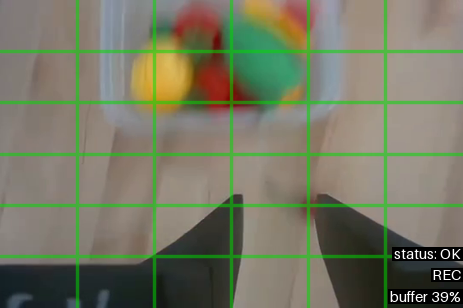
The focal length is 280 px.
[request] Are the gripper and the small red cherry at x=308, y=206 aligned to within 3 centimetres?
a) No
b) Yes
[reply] a
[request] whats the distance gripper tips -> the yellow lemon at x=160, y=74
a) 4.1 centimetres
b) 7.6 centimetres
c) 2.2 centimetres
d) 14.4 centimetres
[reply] d
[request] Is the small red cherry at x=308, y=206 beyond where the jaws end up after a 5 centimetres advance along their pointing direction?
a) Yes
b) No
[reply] a
